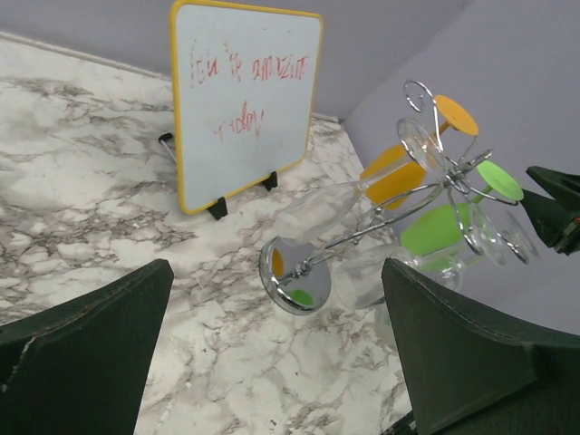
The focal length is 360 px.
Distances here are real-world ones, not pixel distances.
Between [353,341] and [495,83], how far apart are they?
0.631 m

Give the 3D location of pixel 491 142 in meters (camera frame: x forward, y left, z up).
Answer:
(0.784, -0.442, 0.176)

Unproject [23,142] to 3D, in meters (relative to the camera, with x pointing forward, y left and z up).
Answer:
(0.451, 0.347, 0.102)

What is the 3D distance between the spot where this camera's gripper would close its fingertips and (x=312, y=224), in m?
0.322

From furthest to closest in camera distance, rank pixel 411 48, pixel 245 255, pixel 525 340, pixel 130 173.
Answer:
pixel 411 48
pixel 245 255
pixel 130 173
pixel 525 340

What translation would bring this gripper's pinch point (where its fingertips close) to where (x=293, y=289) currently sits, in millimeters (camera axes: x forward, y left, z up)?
(442, -7, -94)

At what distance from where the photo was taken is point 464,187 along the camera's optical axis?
0.417 metres

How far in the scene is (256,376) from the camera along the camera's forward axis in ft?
1.627

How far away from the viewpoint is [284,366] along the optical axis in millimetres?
531

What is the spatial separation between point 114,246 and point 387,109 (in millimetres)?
786

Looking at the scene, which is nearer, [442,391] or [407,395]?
[442,391]

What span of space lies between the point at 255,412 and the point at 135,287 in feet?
1.394

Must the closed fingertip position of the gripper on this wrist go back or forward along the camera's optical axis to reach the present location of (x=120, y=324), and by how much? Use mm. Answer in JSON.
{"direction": "back", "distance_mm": 44}

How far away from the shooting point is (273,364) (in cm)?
52.2

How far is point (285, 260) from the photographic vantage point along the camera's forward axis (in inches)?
23.97

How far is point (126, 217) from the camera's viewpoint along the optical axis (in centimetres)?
49.0

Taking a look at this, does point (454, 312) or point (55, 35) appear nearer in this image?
point (454, 312)

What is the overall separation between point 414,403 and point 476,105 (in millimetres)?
852

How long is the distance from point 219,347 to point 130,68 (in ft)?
1.646

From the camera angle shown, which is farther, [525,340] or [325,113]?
[325,113]

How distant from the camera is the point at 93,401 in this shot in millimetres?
91

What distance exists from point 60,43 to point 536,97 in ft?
2.892

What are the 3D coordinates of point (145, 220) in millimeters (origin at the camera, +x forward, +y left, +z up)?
(506, 211, 2)

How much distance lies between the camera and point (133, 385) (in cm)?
11.3

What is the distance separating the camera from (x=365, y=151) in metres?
1.025

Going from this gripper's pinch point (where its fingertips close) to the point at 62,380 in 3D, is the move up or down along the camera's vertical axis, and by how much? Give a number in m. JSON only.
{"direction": "down", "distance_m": 0.017}

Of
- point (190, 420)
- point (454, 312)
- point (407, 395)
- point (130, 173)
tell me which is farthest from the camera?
point (407, 395)
